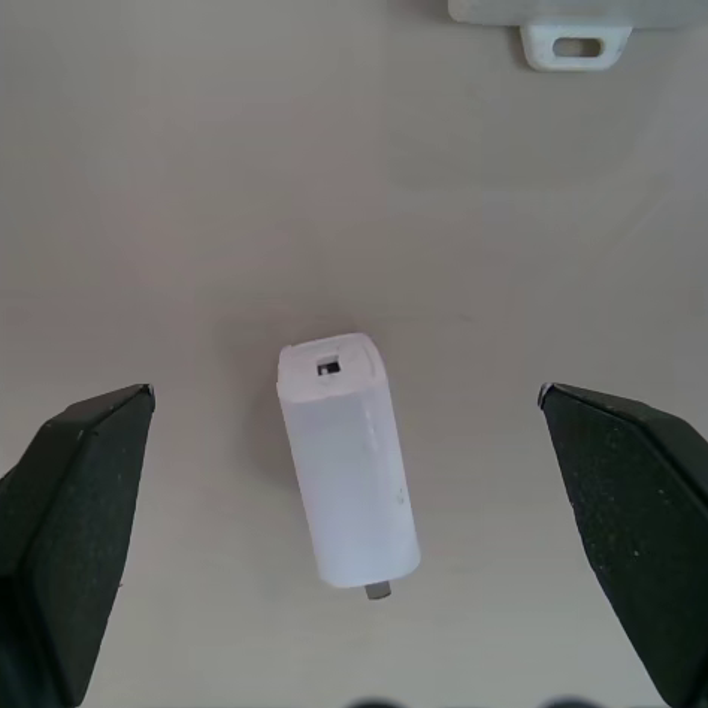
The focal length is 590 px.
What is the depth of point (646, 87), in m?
0.12
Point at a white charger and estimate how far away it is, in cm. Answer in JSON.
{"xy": [332, 380], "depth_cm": 12.5}
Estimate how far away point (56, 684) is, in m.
0.07
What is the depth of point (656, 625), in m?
0.07
